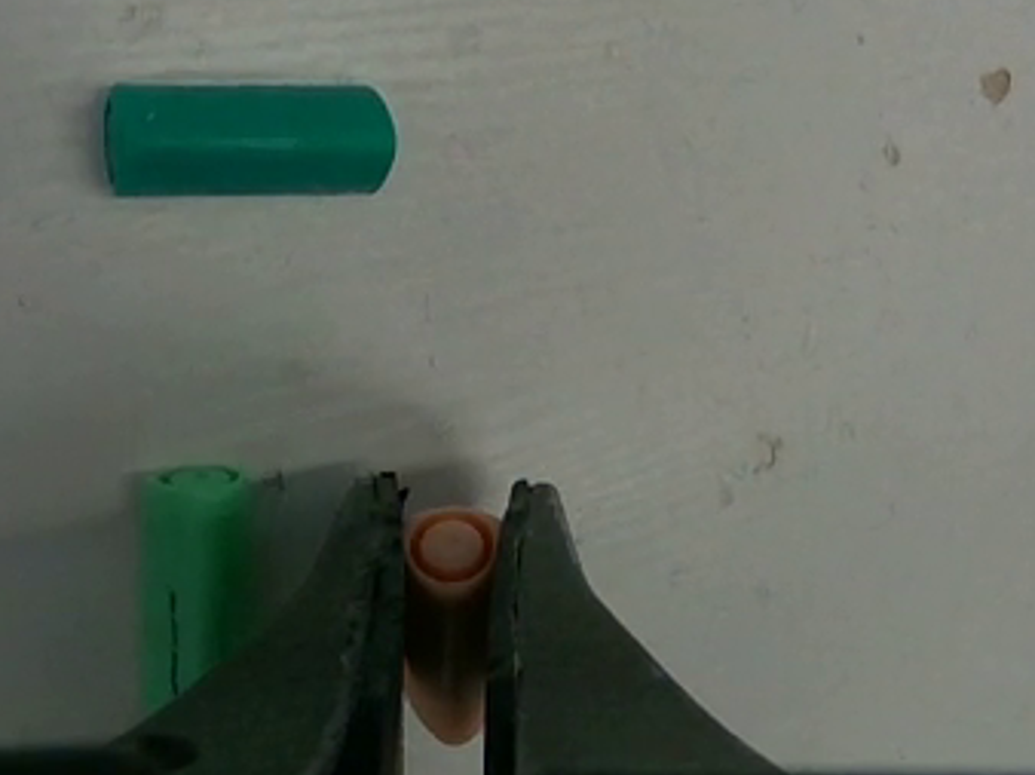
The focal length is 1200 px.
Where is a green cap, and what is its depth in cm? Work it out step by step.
Location: (176, 139)
Opposite edges: (105, 140), (396, 140)
Apparent size = 396 − 105 = 291 px
Actual size ≈ 3.1 cm
Distance from the camera = focal length × actual size ÷ apparent size = 1200 × 3.1 ÷ 291 = 12.8 cm
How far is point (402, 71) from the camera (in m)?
0.145
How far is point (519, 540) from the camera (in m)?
0.120
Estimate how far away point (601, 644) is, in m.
0.093
